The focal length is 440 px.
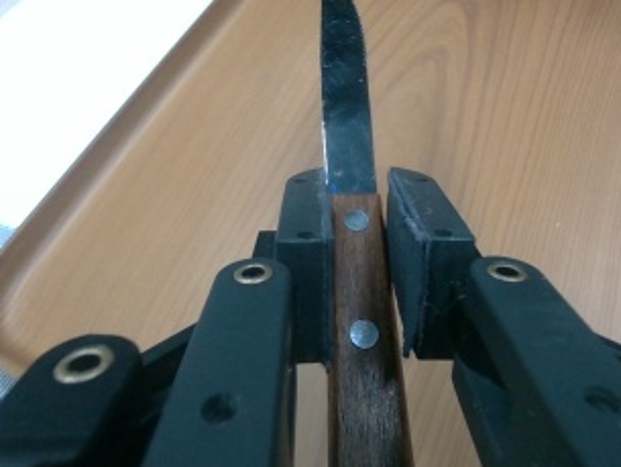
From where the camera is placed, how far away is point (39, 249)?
0.20 metres

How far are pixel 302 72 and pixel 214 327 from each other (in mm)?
191

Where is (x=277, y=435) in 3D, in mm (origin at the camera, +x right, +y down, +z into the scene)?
(-4, 22, 49)

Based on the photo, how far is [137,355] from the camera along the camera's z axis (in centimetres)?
6.5

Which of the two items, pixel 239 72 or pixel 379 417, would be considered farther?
pixel 239 72

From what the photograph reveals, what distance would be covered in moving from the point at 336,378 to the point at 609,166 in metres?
0.14

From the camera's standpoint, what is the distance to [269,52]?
0.810ft

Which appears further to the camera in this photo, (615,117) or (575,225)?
(615,117)

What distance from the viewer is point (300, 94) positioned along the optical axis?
22.0cm

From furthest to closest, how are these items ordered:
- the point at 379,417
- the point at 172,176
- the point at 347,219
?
the point at 172,176 > the point at 347,219 > the point at 379,417

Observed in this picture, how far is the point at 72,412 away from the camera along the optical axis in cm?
5.4

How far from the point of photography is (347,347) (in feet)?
0.29

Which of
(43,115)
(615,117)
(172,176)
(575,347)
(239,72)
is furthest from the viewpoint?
(43,115)

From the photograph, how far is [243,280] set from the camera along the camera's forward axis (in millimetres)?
78

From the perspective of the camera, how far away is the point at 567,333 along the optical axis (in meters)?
0.06

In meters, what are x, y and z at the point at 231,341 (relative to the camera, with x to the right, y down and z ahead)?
(-0.011, 0.015, 0.063)

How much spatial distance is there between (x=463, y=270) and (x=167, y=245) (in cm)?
13.7

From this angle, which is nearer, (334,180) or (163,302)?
(334,180)

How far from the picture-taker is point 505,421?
6.6 cm

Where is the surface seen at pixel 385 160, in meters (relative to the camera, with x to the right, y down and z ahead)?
(0.032, -0.031, 0.183)

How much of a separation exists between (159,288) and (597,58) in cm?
21.0

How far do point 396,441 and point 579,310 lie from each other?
8.8cm

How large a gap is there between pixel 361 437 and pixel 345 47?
0.11 meters
